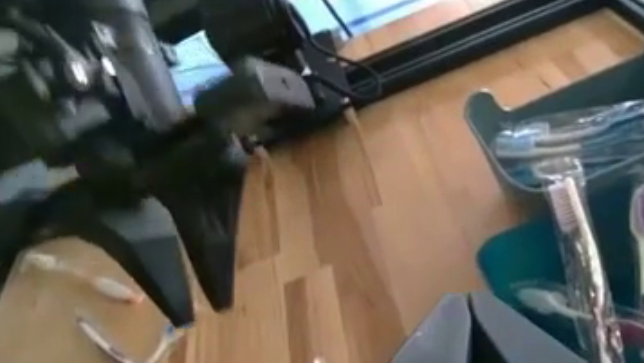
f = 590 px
* **estimated 3D distance, the spot at (x=11, y=94) to the spot at (x=558, y=269) (m):** 0.29
* **Euclidean the spot at (x=590, y=356)–the spot at (x=116, y=71) (m):** 0.28
* **the spot at (x=116, y=71) depth estimate (m):** 0.30
* **proximity winner the spot at (x=11, y=94) vs the spot at (x=558, y=269):** spot at (x=11, y=94)
